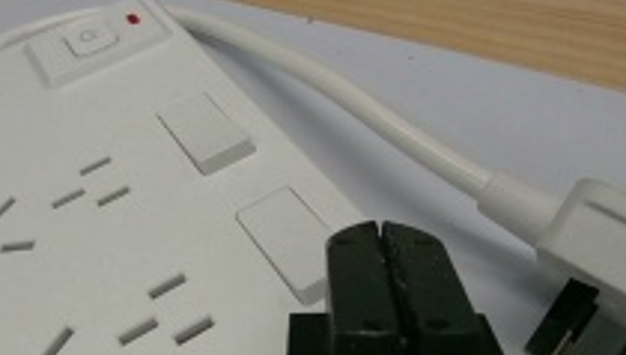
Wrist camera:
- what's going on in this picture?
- a black gripper is close to a white power strip with switches and a thick white cord lying on a pale surface.
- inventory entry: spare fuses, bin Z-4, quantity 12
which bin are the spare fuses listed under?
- the spare fuses are listed under bin Z-4.
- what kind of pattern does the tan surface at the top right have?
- it has a fine, streaky wood grain.
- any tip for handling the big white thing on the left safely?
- keep it dry, don't yank the cord
- Depth estimate for the surface at (463, 70), please. A rough figure will do.
- I'd estimate 20cm.
- Can you tell me which is farther away, the surface at (49, 117) or the power strip located at (96, 252)?
- The surface at (49, 117) is farther.
- How much more distant from the viewpoint is the surface at (576, 108) than the surface at (481, 168)? A rough figure will do.
- Close to 4cm.
- Estimate the distance from the camera to the surface at (451, 85). A rough figure will do.
- Close to 20cm.
